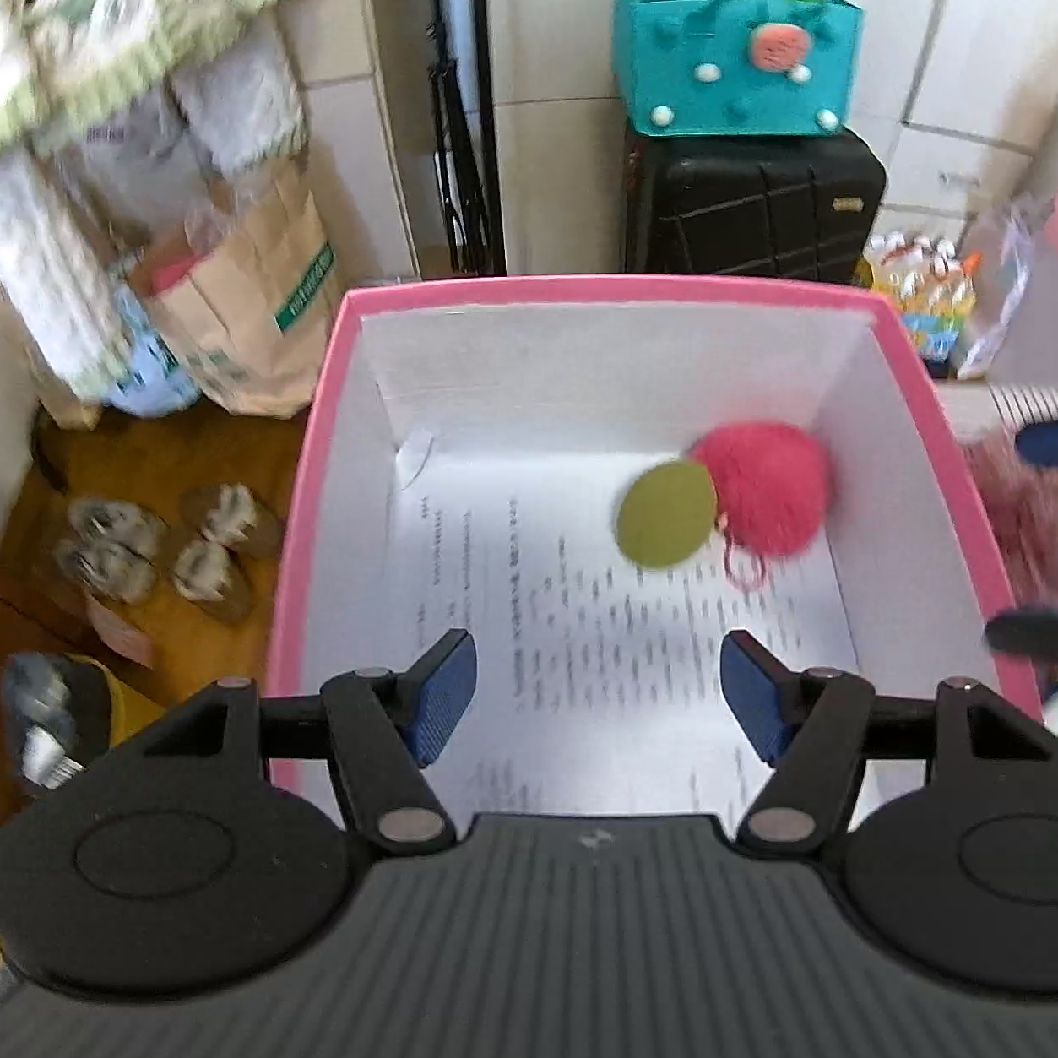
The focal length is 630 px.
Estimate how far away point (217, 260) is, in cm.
68.8
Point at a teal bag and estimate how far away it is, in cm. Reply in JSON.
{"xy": [708, 53], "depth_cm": 59.1}
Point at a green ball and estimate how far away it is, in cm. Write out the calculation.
Location: (665, 518)
Opposite edges: (615, 529), (716, 501)
Size in the image = √((716 - 615)² + (529 - 501)²) = 105 px
True size ≈ 4.3 cm
Depth = focal length × true size / size in the image = 630 × 4.3 / 105 = 25.8 cm
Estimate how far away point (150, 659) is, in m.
0.852
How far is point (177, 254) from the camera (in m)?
0.735
